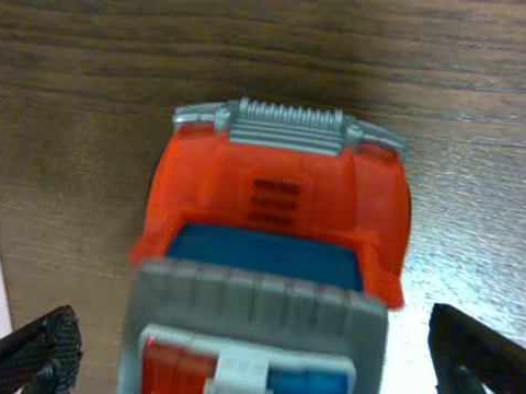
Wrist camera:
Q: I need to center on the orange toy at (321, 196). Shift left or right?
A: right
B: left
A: A
